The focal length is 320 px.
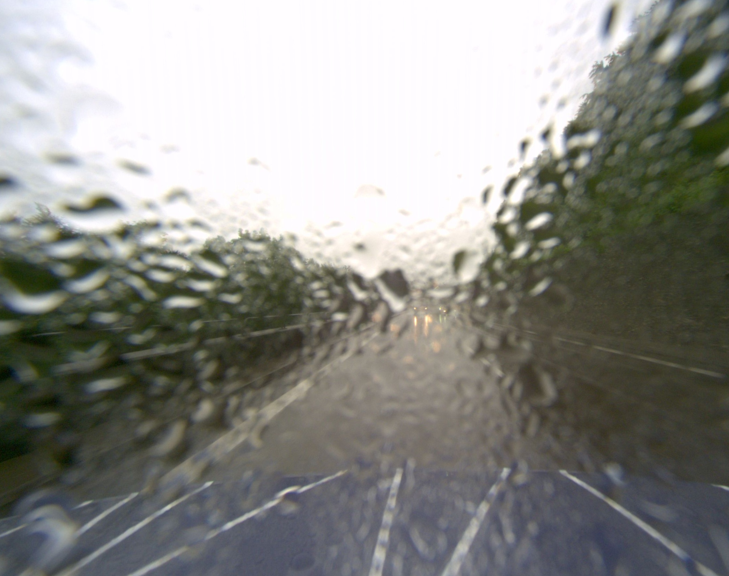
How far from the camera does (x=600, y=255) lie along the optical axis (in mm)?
13098

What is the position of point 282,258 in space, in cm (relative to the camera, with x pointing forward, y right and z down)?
(3595, -852, -301)

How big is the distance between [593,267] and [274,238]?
28847 mm

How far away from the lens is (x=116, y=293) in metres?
18.4

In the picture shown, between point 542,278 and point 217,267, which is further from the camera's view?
point 217,267

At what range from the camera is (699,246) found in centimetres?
810

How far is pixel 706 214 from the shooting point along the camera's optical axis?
321 inches

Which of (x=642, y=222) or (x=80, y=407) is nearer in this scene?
(x=80, y=407)

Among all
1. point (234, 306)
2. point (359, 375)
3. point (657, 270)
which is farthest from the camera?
point (234, 306)

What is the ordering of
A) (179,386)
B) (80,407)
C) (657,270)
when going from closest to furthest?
(80,407)
(179,386)
(657,270)

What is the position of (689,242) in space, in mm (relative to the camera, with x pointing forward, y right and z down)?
(8446, 9612, -1366)

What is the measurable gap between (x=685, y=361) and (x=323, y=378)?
866 centimetres

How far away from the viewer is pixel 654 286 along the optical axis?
30.5 feet

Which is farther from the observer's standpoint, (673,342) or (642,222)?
(642,222)

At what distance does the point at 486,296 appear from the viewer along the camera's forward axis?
35138 millimetres

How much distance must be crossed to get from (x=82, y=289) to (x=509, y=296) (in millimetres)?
27231

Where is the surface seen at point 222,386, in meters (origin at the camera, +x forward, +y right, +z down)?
(6.25, -2.63, 1.89)

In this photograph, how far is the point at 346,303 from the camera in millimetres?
60184

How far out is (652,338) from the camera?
28.7 ft

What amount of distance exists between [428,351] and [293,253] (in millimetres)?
24449

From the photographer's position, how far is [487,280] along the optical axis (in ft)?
120

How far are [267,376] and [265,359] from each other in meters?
1.16

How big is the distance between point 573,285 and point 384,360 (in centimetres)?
1137
